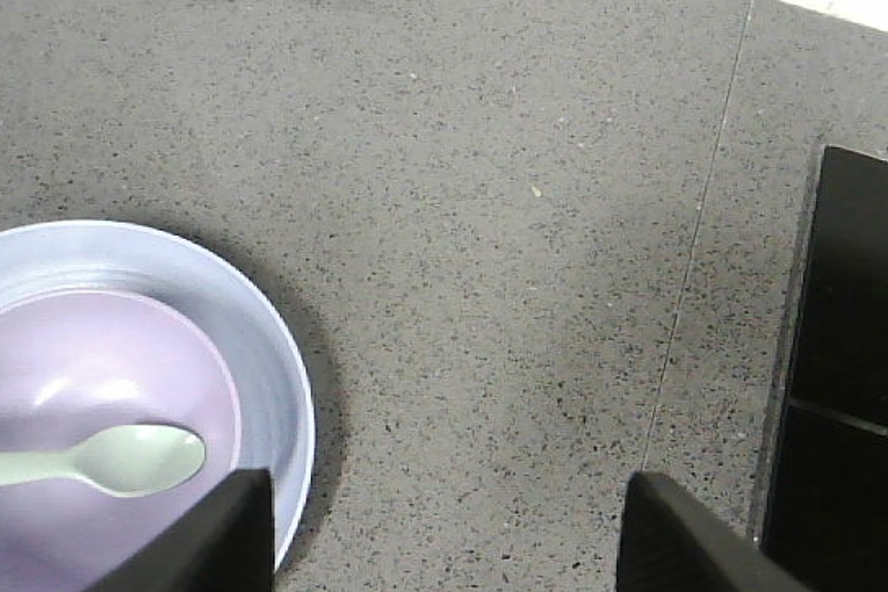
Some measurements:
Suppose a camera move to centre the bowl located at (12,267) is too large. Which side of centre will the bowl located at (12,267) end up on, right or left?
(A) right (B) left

A

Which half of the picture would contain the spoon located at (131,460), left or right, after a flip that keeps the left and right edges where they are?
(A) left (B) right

A

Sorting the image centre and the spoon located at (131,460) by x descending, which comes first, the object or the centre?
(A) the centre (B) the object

A

